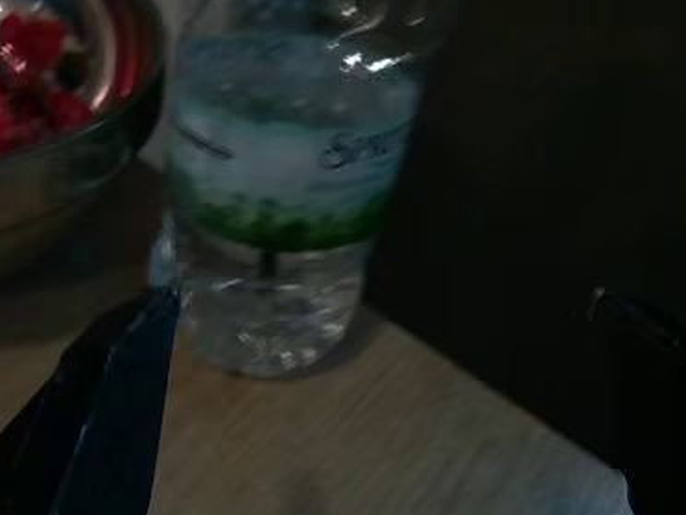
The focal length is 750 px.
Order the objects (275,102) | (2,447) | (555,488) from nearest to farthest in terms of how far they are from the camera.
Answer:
(2,447)
(275,102)
(555,488)

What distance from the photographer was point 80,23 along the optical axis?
27.0 cm

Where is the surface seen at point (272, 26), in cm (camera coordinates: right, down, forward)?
(-1.6, -5.0, 16.2)

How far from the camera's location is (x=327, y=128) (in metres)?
0.177

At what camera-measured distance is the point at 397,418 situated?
24.2 cm

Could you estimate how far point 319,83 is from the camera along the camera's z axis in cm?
16.9

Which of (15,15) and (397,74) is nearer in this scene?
(397,74)

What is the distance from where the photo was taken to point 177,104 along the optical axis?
182 mm

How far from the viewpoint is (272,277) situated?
20.5 cm

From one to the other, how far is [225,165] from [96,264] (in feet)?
0.330

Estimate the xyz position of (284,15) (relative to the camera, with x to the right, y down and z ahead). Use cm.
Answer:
(-1.3, -5.2, 16.1)

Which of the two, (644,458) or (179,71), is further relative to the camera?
(179,71)

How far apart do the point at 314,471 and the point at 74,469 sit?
158 mm

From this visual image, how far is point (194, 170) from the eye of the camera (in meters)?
0.188

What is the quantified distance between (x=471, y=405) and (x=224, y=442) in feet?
0.271

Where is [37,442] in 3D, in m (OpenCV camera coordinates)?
(-0.028, 0.017, 0.071)

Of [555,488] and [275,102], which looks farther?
[555,488]

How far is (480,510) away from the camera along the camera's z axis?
0.222 m

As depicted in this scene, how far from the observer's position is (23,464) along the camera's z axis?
2.73 inches

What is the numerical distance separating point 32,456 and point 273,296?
14.0cm

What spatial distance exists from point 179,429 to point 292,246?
6.7cm

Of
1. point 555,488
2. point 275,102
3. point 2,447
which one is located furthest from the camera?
point 555,488

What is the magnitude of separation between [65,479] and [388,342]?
20.1cm
